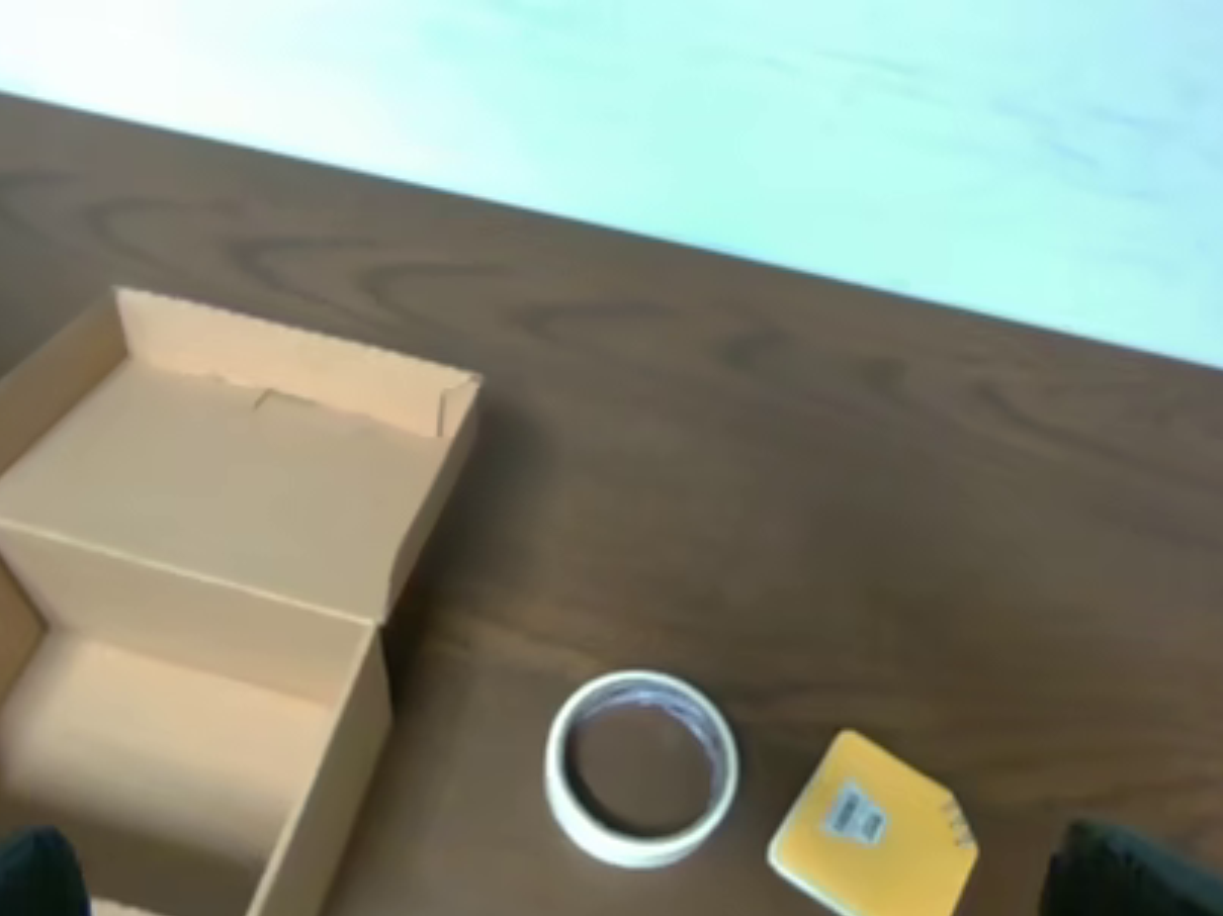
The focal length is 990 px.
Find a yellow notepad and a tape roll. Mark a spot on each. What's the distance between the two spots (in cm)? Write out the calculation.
Yellow notepad: pixel (872, 847), depth ≈ 45.5 cm
Tape roll: pixel (657, 693), depth ≈ 49.1 cm
Offset in the image plane ≈ 11.7 cm
Depth offset = 49.1 − 45.5 = 3.6 cm
Distance = √(offset in the image plane² + depth offset²) = √(11.7² + 3.6²) = 12.2 cm
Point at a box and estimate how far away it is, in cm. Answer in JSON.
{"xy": [116, 683], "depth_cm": 49.0}
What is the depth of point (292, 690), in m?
0.486
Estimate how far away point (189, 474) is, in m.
0.451
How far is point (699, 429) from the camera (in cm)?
60.5
